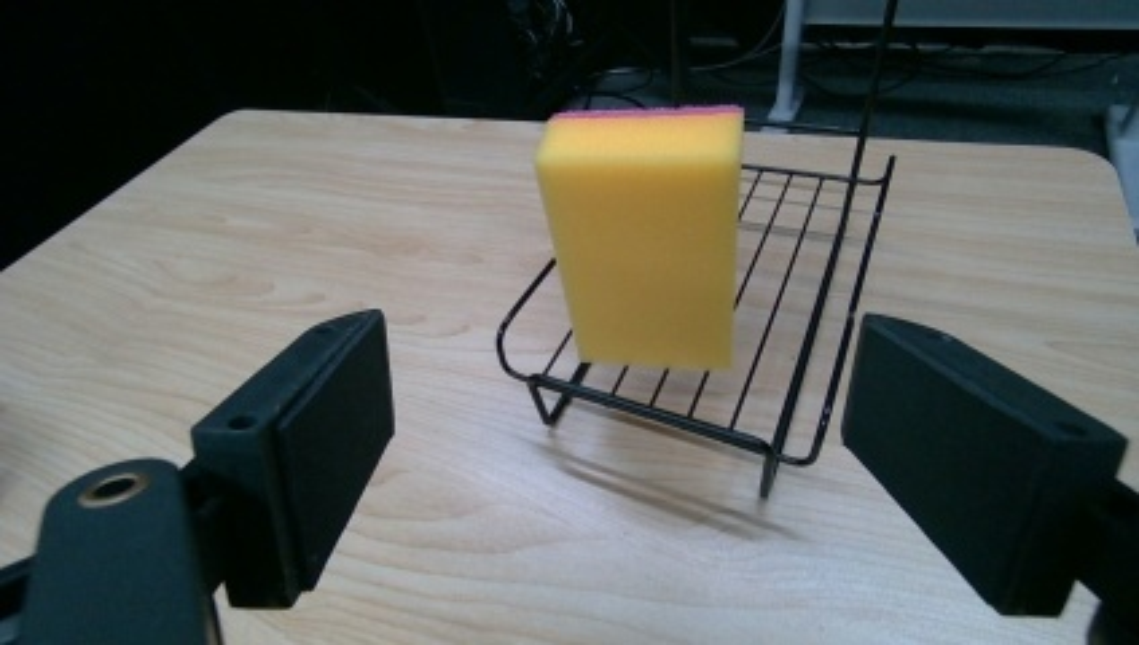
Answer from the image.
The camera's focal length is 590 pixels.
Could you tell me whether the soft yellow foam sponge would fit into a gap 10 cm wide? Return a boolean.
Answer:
true
